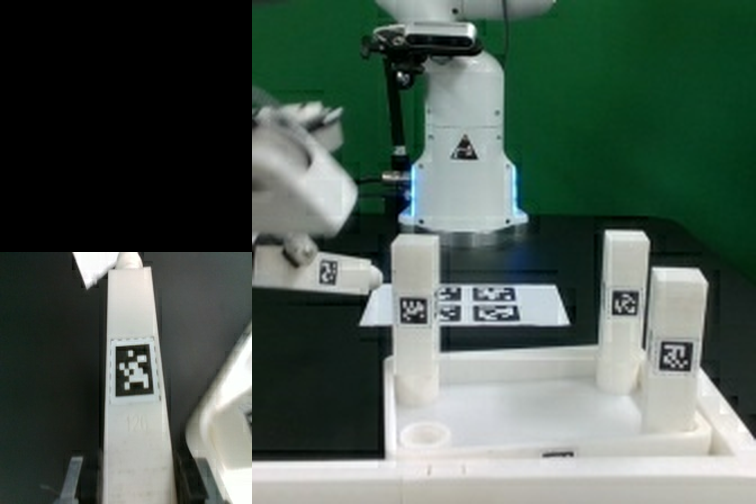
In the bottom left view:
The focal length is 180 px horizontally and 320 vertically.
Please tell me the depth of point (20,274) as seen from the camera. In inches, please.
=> around 8.1 inches
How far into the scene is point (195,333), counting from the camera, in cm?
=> around 21.8 centimetres
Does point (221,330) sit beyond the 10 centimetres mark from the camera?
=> yes
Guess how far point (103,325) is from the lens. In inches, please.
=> around 8.1 inches
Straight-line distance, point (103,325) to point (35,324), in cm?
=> around 7.4 centimetres
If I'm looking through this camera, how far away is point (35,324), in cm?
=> around 19.7 centimetres
